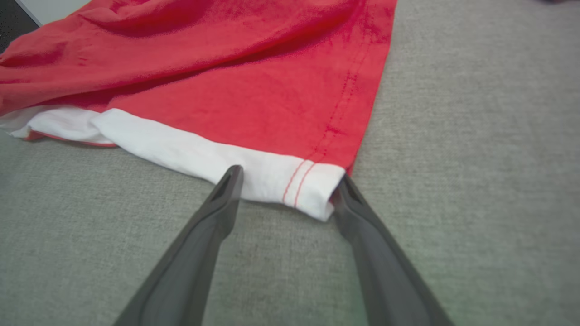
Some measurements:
Q: How far apart are the point at (209, 239) and the white hem at (312, 190) in real space, point to point, in cm?
A: 4.4 centimeters
Q: ok so the white hem at (312, 190) and the point at (142, 94), which one is further away from the camera in this shot
A: the point at (142, 94)
Q: Tell me if the point at (261, 117) is beyond 6 centimeters from the camera. (yes/no)
A: yes
Q: How much distance separates the camera from the point at (356, 145), in cm?
A: 10.2 centimeters
Q: What's the distance to the point at (209, 239) from the camera position, in cm?
A: 7.0 centimeters
